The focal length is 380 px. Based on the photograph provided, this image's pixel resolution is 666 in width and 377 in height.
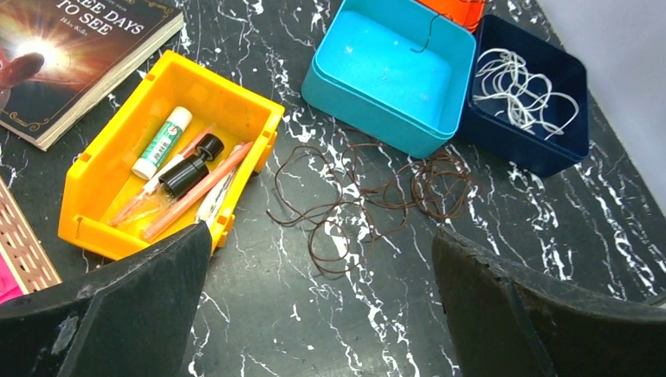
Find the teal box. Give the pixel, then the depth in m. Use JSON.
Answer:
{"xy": [379, 107], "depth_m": 0.418}

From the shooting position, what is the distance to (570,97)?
1.834 ft

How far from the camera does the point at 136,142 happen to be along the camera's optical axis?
13.24 inches

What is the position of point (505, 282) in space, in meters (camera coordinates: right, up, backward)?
(0.042, -0.023, -0.091)

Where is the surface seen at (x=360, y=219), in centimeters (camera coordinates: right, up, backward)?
(3.1, -3.5, -41.9)

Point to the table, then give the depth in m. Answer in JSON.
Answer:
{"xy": [310, 342], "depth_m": 0.355}

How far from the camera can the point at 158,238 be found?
341mm

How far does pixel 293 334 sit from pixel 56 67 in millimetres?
351

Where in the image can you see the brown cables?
[371,195]

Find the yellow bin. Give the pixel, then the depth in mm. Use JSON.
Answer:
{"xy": [85, 203], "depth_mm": 294}

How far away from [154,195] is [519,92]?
498mm

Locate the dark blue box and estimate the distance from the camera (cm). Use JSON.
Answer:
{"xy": [526, 154], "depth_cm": 50.1}

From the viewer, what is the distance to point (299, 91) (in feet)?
1.50

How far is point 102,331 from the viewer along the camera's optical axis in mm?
77

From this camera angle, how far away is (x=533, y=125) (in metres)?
0.56

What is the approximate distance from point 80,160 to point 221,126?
148mm

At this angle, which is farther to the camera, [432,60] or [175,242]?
[432,60]

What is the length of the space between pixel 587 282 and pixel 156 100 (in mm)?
553

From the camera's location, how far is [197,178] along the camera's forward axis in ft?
1.17

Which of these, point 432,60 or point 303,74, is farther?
point 432,60

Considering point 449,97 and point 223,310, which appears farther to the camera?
point 449,97

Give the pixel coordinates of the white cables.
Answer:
(518, 86)

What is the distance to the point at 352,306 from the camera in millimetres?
381
